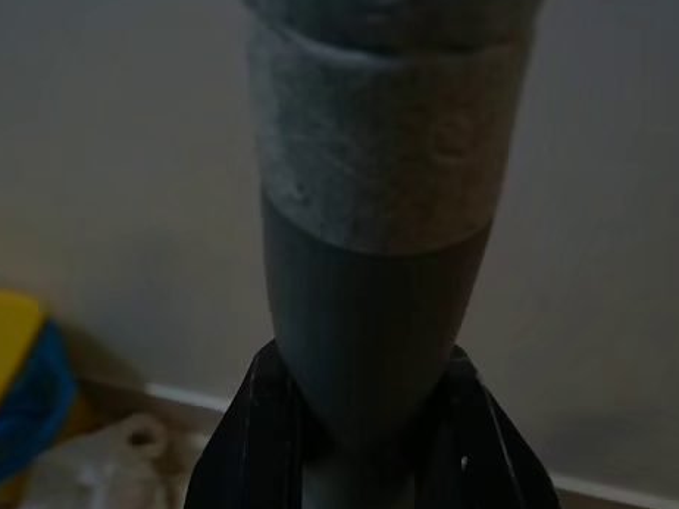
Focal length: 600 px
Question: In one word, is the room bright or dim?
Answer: Dim

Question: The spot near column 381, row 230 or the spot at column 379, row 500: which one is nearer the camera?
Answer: Looking at the spot near column 381, row 230 and the spot at column 379, row 500, what sits nearer the lens is the spot near column 381, row 230.

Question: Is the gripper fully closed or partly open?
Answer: Partly open, around an object

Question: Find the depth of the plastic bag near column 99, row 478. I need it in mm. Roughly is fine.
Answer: The estimated depth of the plastic bag near column 99, row 478 from the camera is 749 millimeters.

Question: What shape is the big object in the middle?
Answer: It is a long, rounded shaft like a cylinder.

